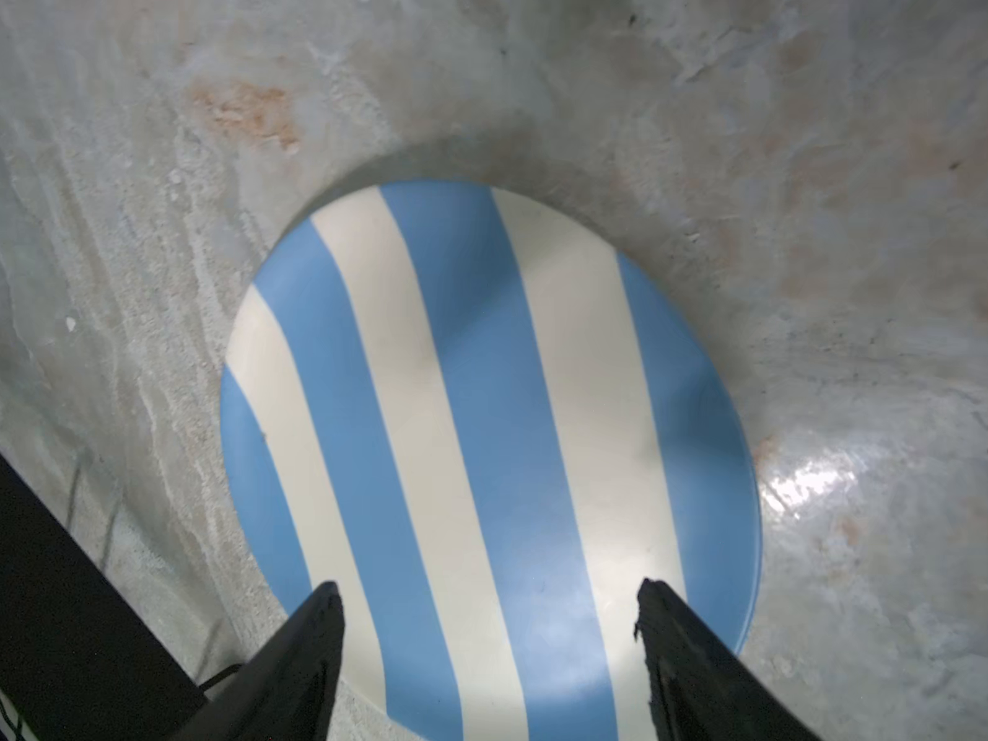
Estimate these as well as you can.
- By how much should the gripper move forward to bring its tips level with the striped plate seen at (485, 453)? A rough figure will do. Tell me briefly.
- 6cm from the fingertips.
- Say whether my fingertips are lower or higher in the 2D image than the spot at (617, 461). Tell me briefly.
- In the 2D image, the fingertips appear lower than the spot at (617, 461).
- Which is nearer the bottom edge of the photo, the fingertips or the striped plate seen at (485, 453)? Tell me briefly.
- The fingertips are closer to the bottom edge than the striped plate seen at (485, 453).
